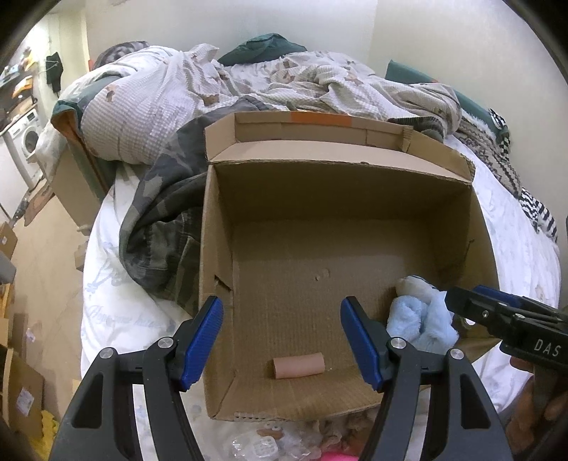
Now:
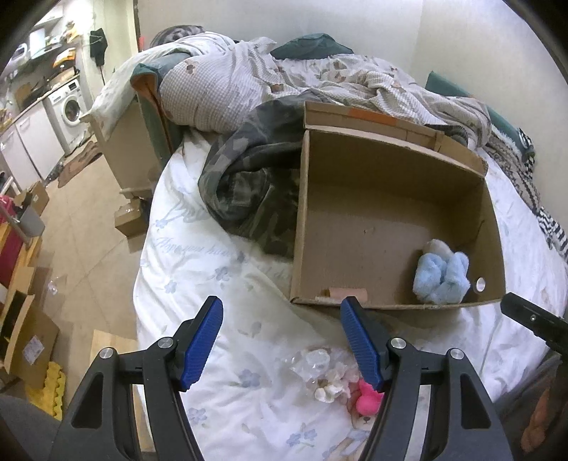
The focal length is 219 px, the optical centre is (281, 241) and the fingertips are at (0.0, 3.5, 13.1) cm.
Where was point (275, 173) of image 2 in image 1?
[196, 217]
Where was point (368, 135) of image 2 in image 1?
[304, 154]
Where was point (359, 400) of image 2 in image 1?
out of view
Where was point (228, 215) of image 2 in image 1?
[145, 282]
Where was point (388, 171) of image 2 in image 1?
[339, 197]
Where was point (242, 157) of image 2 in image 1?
[157, 202]
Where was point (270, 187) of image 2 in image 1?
[188, 240]
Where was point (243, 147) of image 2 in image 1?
[155, 190]
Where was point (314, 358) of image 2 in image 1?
[260, 450]
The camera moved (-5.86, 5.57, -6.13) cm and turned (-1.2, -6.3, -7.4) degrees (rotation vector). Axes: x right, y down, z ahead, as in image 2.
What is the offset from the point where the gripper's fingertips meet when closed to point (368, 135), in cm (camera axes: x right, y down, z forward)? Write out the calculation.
Match in image 1: (304, 154)
Lens distortion: too large to triangulate
Depth ≈ 22.2 cm
Right of the camera ≈ 10.2 cm
Down from the camera ≈ -12.4 cm
Offset = (right, down, depth) - fingertips = (10.2, -12.4, 22.2) - (0.0, 3.5, 13.1) = (10.2, -15.9, 9.1) cm
Between the fingers? no
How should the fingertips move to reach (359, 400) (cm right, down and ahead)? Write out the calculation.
Match in image 1: out of view, so can't triangulate
Depth ≈ 17.2 cm
Right of the camera ≈ 8.1 cm
Down from the camera ≈ 16.5 cm
Offset = (right, down, depth) - fingertips = (8.1, 16.5, 17.2) - (0.0, 3.5, 13.1) = (8.1, 13.0, 4.1) cm
Between the fingers? no
